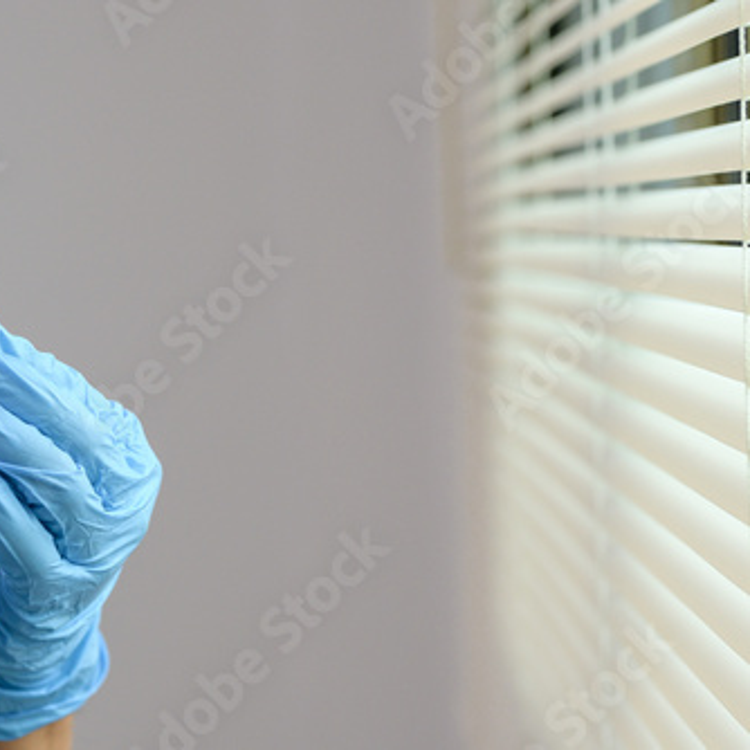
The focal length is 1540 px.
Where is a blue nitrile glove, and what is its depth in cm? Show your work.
Location: (34, 524)
Endpoints: (30, 344), (39, 726)
Size in the image = sqrt((39 - 30)^2 + (726 - 344)^2) = 382 px
Physical size ≈ 13.0 cm
Depth = focal length * physical size / size in the image = 1540 * 13.0 / 382 = 52.4 cm
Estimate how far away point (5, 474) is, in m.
0.510
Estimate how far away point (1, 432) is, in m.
0.502
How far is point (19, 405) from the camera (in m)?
0.514
